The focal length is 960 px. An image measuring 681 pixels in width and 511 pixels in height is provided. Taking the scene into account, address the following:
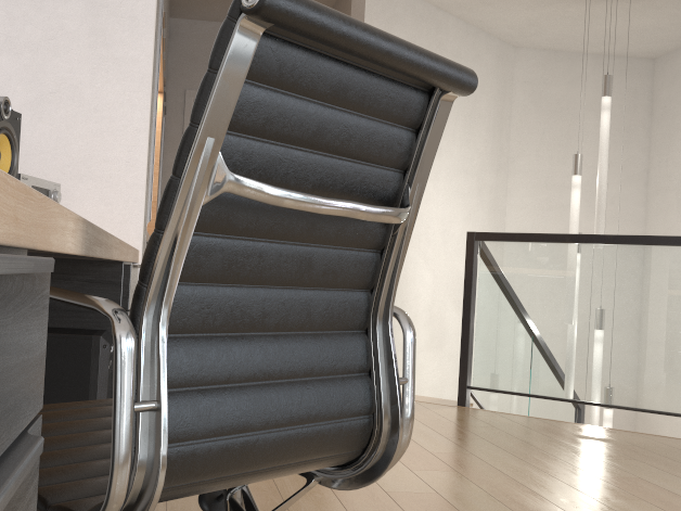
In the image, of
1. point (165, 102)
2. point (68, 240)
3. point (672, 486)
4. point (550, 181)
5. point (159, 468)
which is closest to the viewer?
point (68, 240)

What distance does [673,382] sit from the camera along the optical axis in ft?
16.2

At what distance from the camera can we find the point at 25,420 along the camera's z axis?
2.18 ft

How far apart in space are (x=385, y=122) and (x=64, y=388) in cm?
131

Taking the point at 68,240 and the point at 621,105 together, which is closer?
the point at 68,240

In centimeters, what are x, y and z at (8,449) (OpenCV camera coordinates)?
(-22, 13, 61)

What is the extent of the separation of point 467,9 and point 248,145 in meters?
6.35

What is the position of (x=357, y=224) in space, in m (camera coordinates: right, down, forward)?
(0.02, -0.04, 1.28)

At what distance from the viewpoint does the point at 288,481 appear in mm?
3247

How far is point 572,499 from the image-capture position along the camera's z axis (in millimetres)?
3281

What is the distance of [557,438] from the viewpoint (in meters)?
4.59

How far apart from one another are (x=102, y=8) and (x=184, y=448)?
7.78 ft

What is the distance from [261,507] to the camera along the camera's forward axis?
2.86 m

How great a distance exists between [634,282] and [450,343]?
8.25 feet

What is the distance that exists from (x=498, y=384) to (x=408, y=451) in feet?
5.30

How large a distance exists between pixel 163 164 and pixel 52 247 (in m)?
7.02

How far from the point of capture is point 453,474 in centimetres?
356

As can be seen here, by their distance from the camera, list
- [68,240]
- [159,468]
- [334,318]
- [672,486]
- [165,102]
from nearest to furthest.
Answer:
[68,240], [159,468], [334,318], [672,486], [165,102]

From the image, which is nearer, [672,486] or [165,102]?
[672,486]

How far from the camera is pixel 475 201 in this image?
7686 mm

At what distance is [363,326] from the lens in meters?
1.36

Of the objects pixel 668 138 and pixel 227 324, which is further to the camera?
pixel 668 138

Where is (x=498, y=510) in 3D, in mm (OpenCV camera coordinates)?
(491, 797, 3043)
